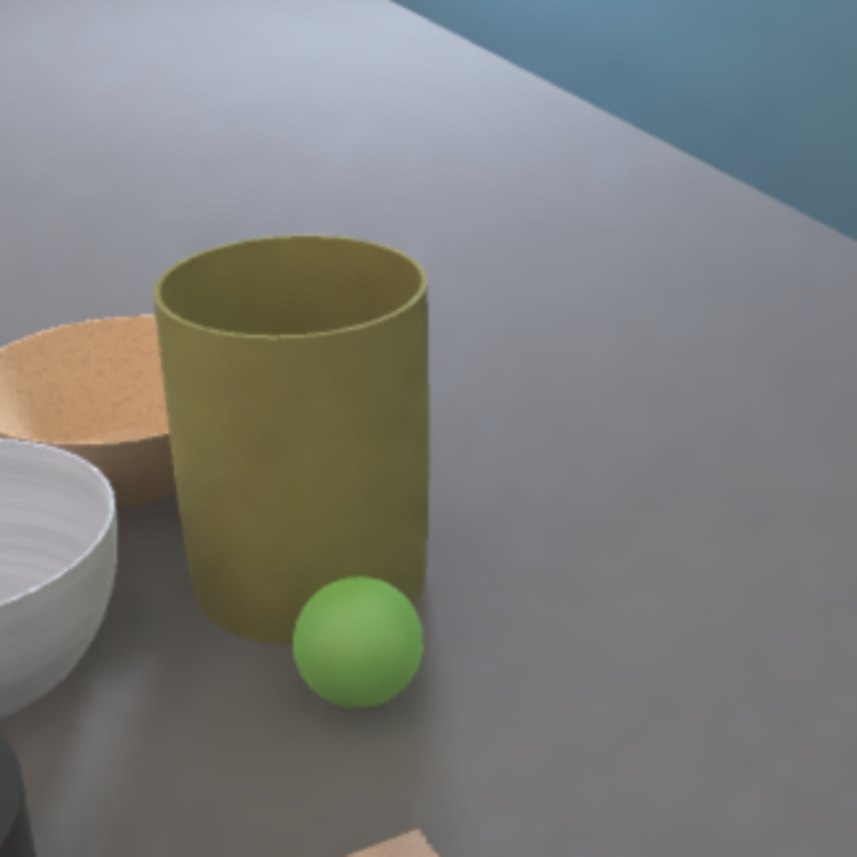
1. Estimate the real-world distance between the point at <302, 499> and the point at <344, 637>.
Roughly 52 millimeters
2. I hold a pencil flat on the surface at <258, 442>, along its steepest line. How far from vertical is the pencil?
Roughly 1 deg
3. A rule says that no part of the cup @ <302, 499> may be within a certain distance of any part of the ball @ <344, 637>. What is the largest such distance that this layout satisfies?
Roughly 9 millimeters
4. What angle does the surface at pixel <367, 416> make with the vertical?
Roughly 0 deg
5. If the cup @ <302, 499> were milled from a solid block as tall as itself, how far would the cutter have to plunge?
Roughly 119 millimeters
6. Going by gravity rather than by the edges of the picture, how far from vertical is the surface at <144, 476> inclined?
Roughly 37 deg
